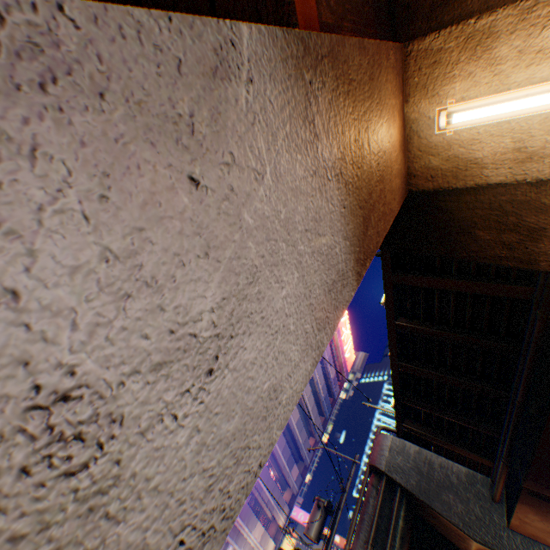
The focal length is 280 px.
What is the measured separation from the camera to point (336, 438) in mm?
71875

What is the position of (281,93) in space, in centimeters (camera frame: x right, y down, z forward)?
(3, -72, 109)

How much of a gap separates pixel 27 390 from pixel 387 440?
13.6 m

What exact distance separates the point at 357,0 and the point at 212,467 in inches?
147

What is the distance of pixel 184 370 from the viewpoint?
2.58ft

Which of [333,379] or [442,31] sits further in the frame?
[333,379]

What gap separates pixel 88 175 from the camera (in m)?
0.56

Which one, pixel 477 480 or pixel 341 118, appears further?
pixel 477 480

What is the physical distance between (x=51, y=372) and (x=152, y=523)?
528 millimetres

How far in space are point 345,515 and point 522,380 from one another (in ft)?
236

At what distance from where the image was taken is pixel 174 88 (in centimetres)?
70

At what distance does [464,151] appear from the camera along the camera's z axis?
294 cm

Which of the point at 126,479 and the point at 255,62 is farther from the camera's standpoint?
the point at 255,62

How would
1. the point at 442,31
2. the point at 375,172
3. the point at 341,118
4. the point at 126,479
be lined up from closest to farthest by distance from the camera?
the point at 126,479 < the point at 341,118 < the point at 375,172 < the point at 442,31

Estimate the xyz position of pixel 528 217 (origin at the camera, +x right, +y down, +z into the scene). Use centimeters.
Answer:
(324, -73, 351)

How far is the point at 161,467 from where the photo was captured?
75cm

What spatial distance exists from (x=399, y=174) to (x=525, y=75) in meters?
1.24

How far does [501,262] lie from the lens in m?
3.99

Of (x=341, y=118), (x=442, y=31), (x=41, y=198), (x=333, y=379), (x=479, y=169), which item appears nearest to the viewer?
(x=41, y=198)

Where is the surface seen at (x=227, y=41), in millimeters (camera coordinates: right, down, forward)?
(-146, -713, 840)

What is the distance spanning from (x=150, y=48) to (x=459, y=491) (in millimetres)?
13480

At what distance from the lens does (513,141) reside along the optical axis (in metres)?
2.71

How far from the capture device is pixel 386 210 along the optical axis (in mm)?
2623
